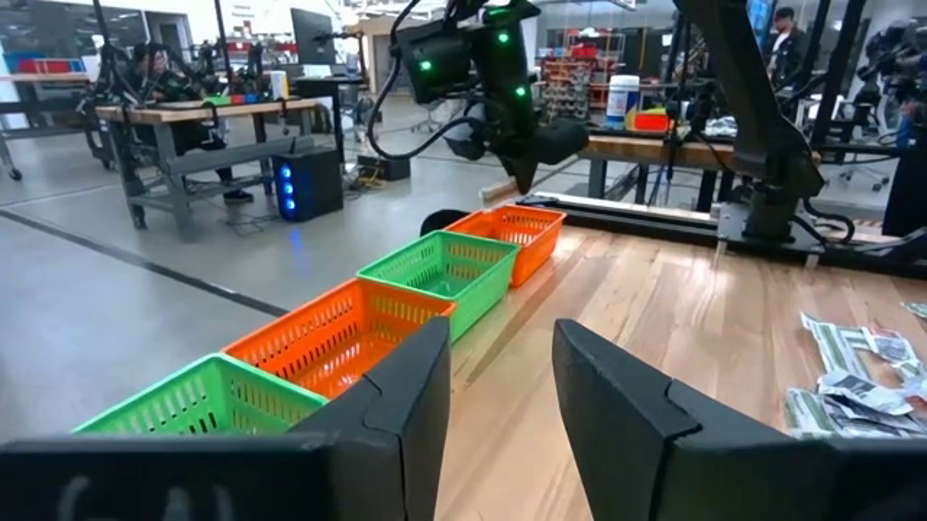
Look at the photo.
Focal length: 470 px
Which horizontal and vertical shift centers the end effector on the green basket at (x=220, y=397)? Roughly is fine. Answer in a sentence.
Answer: Move 18 centimeters left and 14 centimeters down.
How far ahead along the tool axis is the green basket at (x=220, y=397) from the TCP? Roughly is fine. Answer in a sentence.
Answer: It's 17 centimeters.
